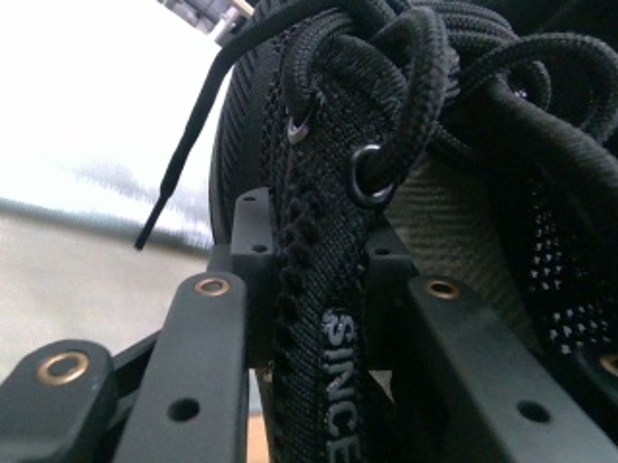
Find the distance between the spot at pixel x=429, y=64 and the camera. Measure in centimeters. 7.5
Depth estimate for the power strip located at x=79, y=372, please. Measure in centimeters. power strip not found
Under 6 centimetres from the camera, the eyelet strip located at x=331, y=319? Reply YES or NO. NO
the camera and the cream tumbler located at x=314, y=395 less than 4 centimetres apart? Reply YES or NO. no cream tumbler in this image
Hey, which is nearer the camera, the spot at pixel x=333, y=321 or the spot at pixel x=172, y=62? spot at pixel x=333, y=321
